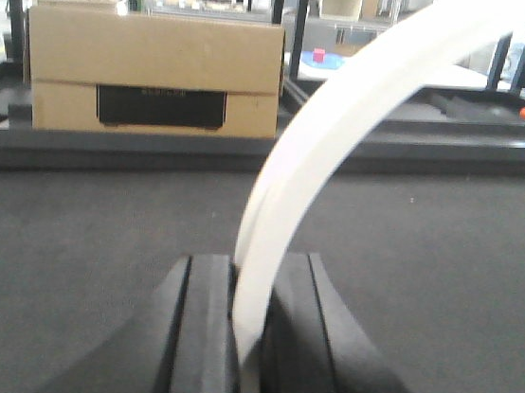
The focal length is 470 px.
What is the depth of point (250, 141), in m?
0.906
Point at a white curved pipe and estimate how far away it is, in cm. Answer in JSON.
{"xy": [390, 67], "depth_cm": 8.1}
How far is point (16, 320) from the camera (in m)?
0.522
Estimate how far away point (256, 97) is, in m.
0.908
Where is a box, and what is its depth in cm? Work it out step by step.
Position in the image: (132, 73)
Endpoints: (31, 66), (280, 82)
Span in the image = √((280 − 31)² + (82 − 66)²) = 250 px
True span ≈ 44.6 cm
Distance = focal length × true span ÷ span in the image = 470 × 44.6 ÷ 250 = 83.8 cm
